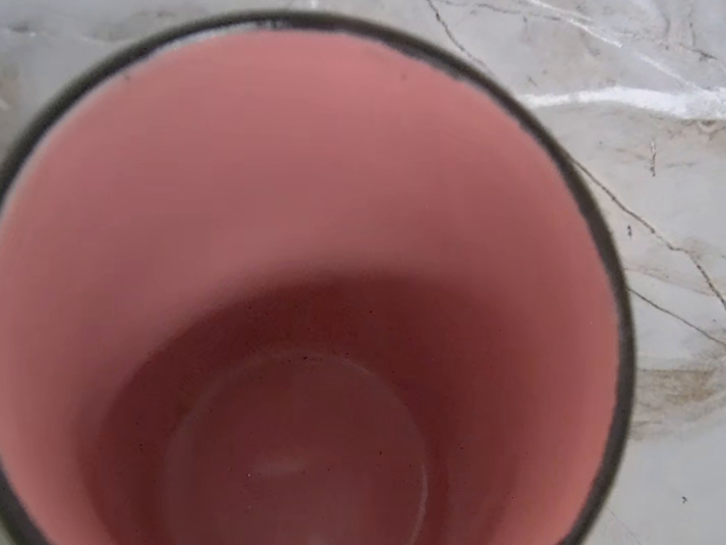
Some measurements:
### I'd like the distance from the camera to the spot at pixel x=268, y=30.
Approx. 0.106 metres.

### Would the spot at pixel x=99, y=201 be farther from the viewpoint than the spot at pixel x=646, y=151? Write 1 for yes and 0 for no.
0

### The spot at pixel x=662, y=426 — depth?
Approx. 0.214 metres.

### Please compute the straight-line distance between the spot at pixel x=268, y=30 and the spot at pixel x=664, y=503.
Approx. 0.175 metres.

